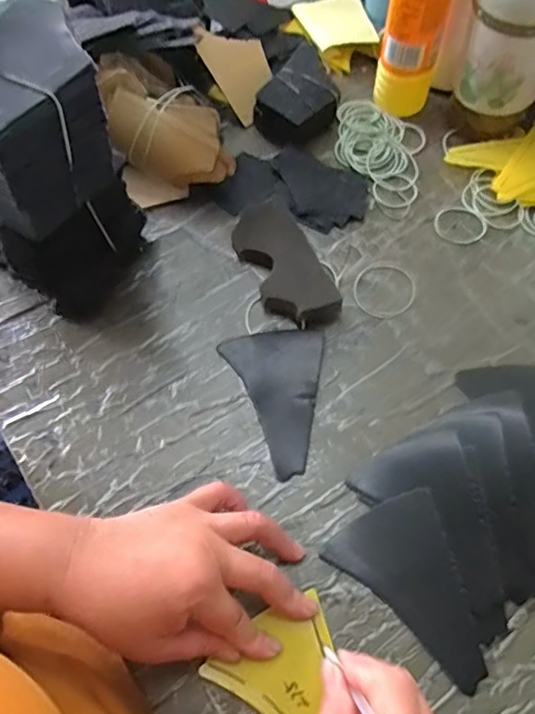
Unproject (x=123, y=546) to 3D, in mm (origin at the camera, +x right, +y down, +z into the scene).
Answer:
(-84, 111, 318)

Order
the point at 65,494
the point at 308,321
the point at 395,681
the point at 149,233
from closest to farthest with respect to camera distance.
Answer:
the point at 395,681 < the point at 65,494 < the point at 308,321 < the point at 149,233

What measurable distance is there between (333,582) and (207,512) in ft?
0.325

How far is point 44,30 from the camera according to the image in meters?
0.343

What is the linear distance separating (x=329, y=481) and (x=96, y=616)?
18.0cm

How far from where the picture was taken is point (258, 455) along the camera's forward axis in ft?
1.339

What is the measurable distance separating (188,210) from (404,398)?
269 mm

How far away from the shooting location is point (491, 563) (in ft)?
1.164

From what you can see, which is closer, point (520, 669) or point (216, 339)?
point (520, 669)

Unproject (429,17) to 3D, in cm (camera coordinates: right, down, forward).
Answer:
(13.9, -29.0, 49.0)

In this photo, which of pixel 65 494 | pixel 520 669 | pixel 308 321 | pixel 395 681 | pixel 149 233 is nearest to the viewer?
pixel 395 681

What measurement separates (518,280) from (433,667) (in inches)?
12.56

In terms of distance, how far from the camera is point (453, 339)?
45.2 centimetres

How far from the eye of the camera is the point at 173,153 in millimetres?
488

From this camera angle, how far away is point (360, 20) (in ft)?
2.052

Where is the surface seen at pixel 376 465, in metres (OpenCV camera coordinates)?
(0.080, 0.080, 0.400)

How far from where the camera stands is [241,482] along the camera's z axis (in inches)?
15.72

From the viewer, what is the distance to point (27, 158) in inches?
12.95

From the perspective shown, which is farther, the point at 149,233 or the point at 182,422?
the point at 149,233

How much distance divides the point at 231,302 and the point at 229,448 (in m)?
0.132

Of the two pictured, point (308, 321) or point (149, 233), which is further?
point (149, 233)

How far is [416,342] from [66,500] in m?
0.296

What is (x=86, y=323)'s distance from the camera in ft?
1.542
